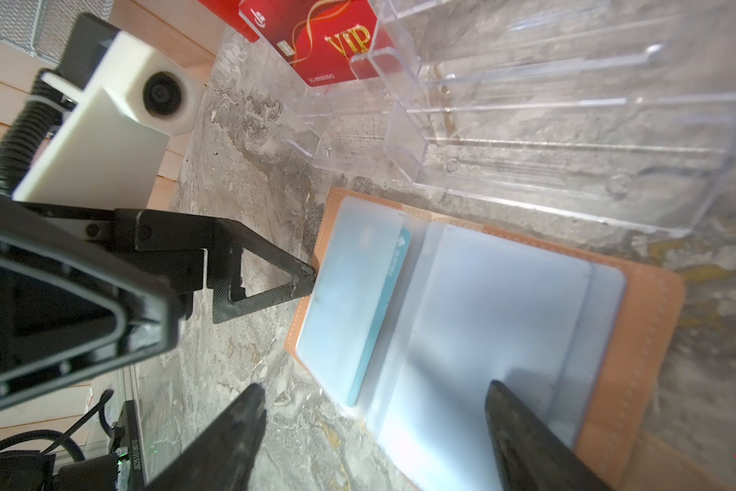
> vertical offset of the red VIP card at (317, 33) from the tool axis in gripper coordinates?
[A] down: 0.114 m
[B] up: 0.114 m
[B] up: 0.114 m
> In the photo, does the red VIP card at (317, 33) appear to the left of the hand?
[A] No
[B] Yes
[B] Yes
